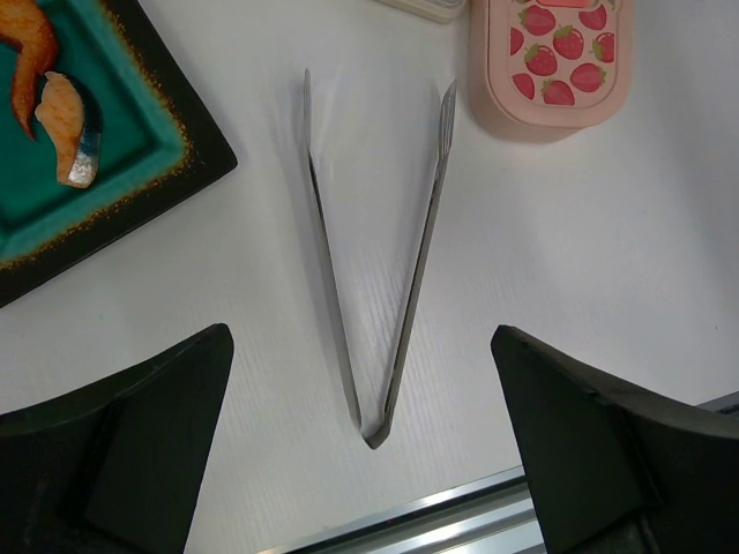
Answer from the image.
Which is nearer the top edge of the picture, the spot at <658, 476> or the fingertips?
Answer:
the fingertips
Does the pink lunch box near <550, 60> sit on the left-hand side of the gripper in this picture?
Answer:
no
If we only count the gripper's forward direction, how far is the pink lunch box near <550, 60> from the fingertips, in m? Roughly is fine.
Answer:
0.24 m
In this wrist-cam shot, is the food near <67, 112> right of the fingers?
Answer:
no
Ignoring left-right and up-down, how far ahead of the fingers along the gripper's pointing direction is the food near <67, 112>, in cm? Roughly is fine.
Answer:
20 cm
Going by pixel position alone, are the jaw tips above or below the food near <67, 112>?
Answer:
below
